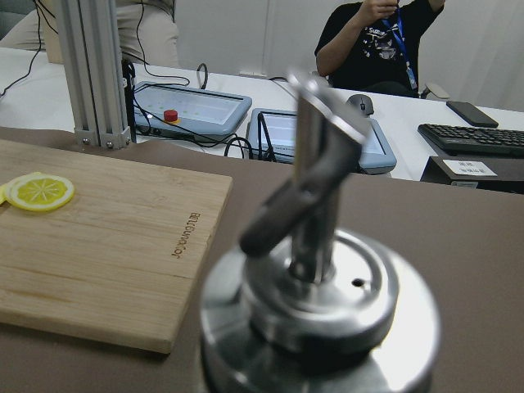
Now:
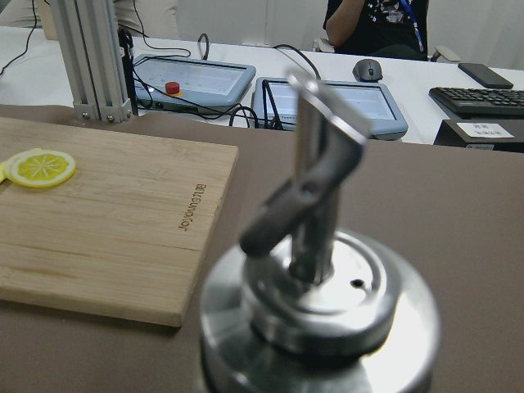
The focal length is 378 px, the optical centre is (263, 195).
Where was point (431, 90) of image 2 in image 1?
[419, 126]
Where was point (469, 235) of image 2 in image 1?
[451, 270]
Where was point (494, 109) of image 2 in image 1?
[479, 147]
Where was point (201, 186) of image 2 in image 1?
[195, 214]
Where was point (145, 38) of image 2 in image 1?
[146, 66]
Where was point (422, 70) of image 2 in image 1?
[411, 107]
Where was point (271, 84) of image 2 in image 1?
[266, 115]
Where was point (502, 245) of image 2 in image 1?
[482, 281]
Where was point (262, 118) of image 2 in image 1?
[256, 148]
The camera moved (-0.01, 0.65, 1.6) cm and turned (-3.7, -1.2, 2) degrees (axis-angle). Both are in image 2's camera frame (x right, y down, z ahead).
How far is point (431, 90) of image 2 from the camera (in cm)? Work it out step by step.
Same point in image 1: (419, 126)
Lens distortion: small
Corrected for the turn = (419, 126) rotated by (3.7, 1.2, -2) degrees = (428, 94)
Disparity in y = 94 - 90 = 4 px, too small to triangulate
Depth by eye ~ 91.3 cm
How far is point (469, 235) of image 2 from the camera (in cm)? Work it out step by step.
Same point in image 1: (451, 270)
Lens distortion: small
Corrected for the turn = (451, 270) rotated by (3.7, 1.2, -2) degrees = (461, 239)
Disparity in x = 461 - 469 = -8 px, too small to triangulate
Depth by eye ~ 38.4 cm
